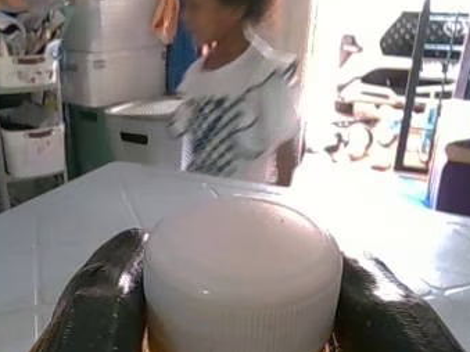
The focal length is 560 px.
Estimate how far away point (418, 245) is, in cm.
55.7
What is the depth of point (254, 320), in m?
0.071
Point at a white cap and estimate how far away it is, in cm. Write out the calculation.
Position in the image: (243, 273)
Endpoints: (147, 297), (337, 297)
Span in pixels = 337 − 147 = 190 px
Physical span ≈ 2.6 cm
Depth = focal length × physical span ÷ span in pixels = 560 × 2.6 ÷ 190 = 7.7 cm
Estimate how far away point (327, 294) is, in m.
0.075
